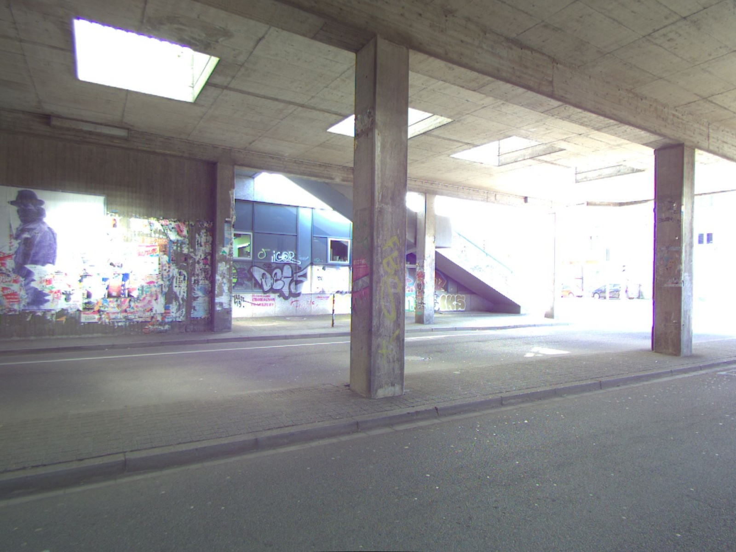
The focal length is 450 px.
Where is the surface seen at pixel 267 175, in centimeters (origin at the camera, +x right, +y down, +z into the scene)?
(-369, -354, 1671)

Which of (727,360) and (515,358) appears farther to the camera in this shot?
(727,360)

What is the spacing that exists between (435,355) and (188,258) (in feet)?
23.7

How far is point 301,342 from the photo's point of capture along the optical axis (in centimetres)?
1053

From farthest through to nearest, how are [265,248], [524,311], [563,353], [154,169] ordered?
[524,311] → [265,248] → [154,169] → [563,353]

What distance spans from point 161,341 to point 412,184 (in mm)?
9292

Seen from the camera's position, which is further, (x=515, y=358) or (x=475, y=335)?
(x=475, y=335)

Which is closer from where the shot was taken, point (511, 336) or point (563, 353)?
point (563, 353)

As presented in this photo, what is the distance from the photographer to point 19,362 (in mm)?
7626

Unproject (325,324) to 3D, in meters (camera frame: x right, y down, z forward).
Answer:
(-1.30, 1.45, 14.03)

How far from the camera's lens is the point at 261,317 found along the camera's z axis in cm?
1576

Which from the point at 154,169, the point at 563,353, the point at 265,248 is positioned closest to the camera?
the point at 563,353

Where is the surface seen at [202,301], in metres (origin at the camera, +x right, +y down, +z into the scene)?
(-4.47, 0.65, 12.28)

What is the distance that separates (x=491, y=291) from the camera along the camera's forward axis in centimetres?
2120

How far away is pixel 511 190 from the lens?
17989 millimetres

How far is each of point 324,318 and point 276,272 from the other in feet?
8.90

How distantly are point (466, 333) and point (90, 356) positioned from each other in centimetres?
906

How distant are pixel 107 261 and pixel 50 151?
2.67 m

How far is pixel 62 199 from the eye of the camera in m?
10.6

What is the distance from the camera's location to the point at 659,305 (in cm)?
914

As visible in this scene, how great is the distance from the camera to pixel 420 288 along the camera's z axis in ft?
52.3

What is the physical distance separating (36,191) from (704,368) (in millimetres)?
14029

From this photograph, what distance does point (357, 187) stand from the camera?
5359 mm
